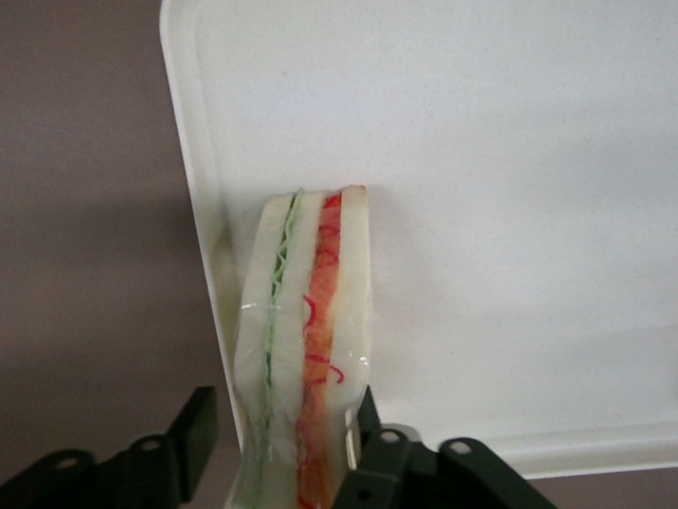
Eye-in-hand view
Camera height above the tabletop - 8 inches
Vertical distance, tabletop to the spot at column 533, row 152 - 0 inches
